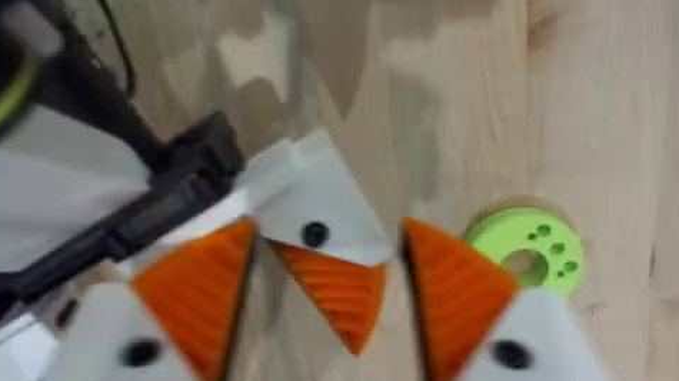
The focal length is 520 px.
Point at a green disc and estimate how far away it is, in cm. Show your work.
Position in the image: (523, 231)
Edges: (491, 214), (579, 280)
Apparent size = √((579 - 491)² + (280 - 214)²) = 110 px
Actual size ≈ 8.3 cm
Distance from the camera = focal length × actual size / apparent size = 520 × 8.3 / 110 = 39.2 cm
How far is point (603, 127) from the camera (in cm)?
35.7
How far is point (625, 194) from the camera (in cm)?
37.6
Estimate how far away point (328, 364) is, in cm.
43.8
